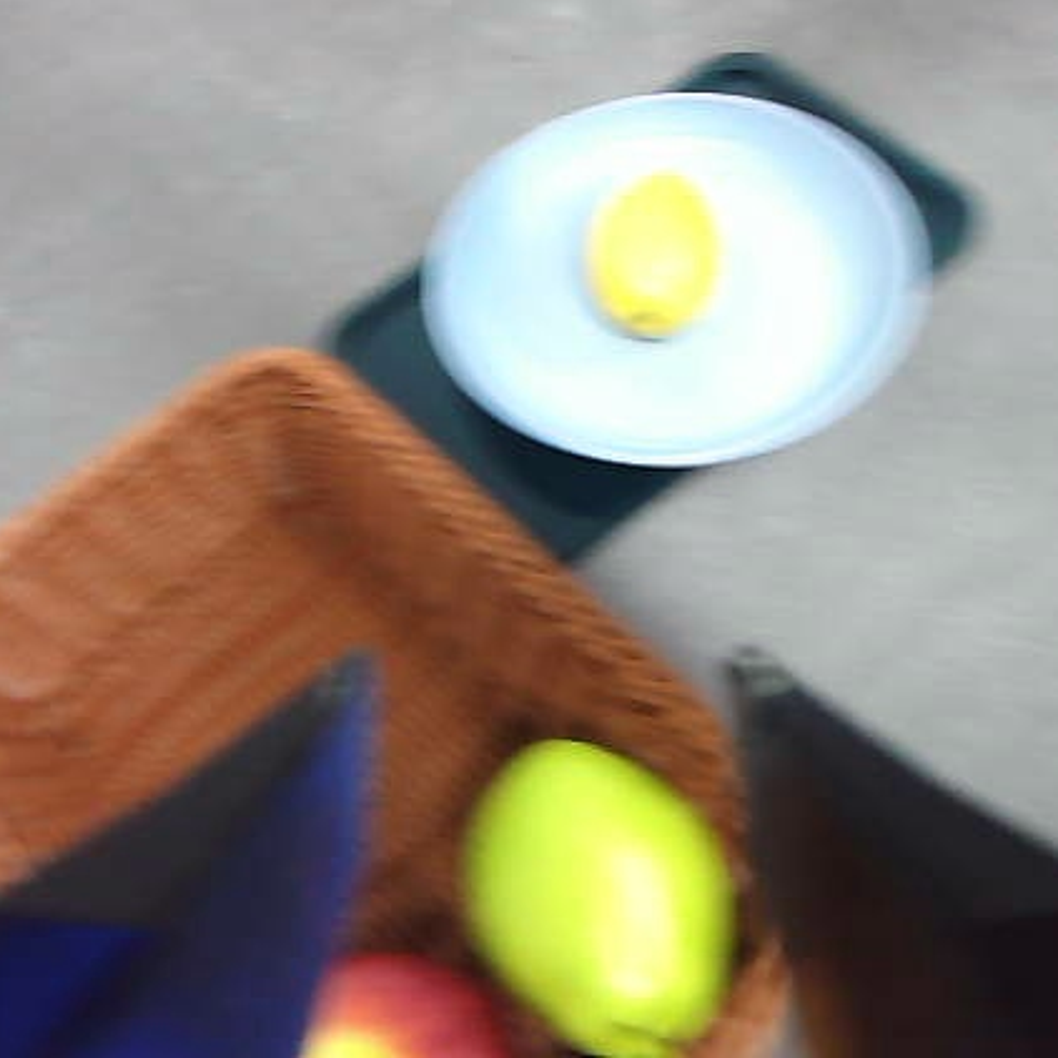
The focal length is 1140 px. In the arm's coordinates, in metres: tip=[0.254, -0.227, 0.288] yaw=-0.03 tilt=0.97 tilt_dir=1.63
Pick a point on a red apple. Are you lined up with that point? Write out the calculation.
Red apple: at (389, 1006)
Going straight down, the gripper lands at: (656, 996)
Error right in the picture ≈ -0.071 m
Error up in the picture ≈ 0.000 m
Picture right, in the arm's axes = (cos(yaw), sin(yaw)) = (cos(-0.03), sin(-0.03)) = (1.000, -0.030)
Picture up, in the arm's axes = (-sin(yaw), cos(yaw)) = (0.030, 1.000)
Move = error right × picture right + error up × picture up = -0.071 × (1.000, -0.030) + 0.000 × (0.030, 1.000) = (-0.071, 0.002) m
New position = tip + move = (0.254, -0.227) + (-0.071, 0.002) = (0.183, -0.225) m
Length of the move = √((-0.071)² + 0.002²) = 0.071 m
Lined up (within 0.02 m)? 0.071 ≥ 0.02, so no
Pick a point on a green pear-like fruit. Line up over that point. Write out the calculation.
Green pear-like fruit: at (600, 896)
Going straight down, the gripper lands at: (656, 996)
Error right in the picture ≈ -0.013 m
Error up in the picture ≈ 0.024 m
Picture right, in the arm's axes = (cos(yaw), sin(yaw)) = (cos(-0.03), sin(-0.03)) = (1.000, -0.030)
Picture up, in the arm's axes = (-sin(yaw), cos(yaw)) = (0.030, 1.000)
Move = error right × picture right + error up × picture up = -0.013 × (1.000, -0.030) + 0.024 × (0.030, 1.000) = (-0.012, 0.024) m
New position = tip + move = (0.254, -0.227) + (-0.012, 0.024) = (0.242, -0.203) m
Length of the move = √((-0.012)² + 0.024²) = 0.027 m
Lined up to begin with (within 0.02 m)? 0.027 ≥ 0.02, so no
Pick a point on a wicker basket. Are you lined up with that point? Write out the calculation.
Wicker basket: at (272, 530)
Going straight down, the gripper lands at: (656, 996)
Error right in the picture ≈ -0.149 m
Error up in the picture ≈ 0.189 m
Picture right, in the arm's axes = (cos(yaw), sin(yaw)) = (cos(-0.03), sin(-0.03)) = (1.000, -0.030)
Picture up, in the arm's axes = (-sin(yaw), cos(yaw)) = (0.030, 1.000)
Move = error right × picture right + error up × picture up = -0.149 × (1.000, -0.030) + 0.189 × (0.030, 1.000) = (-0.143, 0.193) m
New position = tip + move = (0.254, -0.227) + (-0.143, 0.193) = (0.111, -0.034) m
Length of the move = √((-0.143)² + 0.193²) = 0.240 m
Lined up (within 0.02 m)? 0.240 ≥ 0.02, so no
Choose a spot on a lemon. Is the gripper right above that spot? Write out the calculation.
Lemon: at (650, 241)
Going straight down, the gripper lands at: (656, 996)
Error right in the picture ≈ 0.015 m
Error up in the picture ≈ 0.282 m
Picture right, in the arm's axes = (cos(yaw), sin(yaw)) = (cos(-0.03), sin(-0.03)) = (1.000, -0.030)
Picture up, in the arm's axes = (-sin(yaw), cos(yaw)) = (0.030, 1.000)
Move = error right × picture right + error up × picture up = 0.015 × (1.000, -0.030) + 0.282 × (0.030, 1.000) = (0.023, 0.282) m
New position = tip + move = (0.254, -0.227) + (0.023, 0.282) = (0.277, 0.055) m
Length of the move = √(0.023² + 0.282²) = 0.283 m
Lined up (within 0.02 m)? 0.283 ≥ 0.02, so no
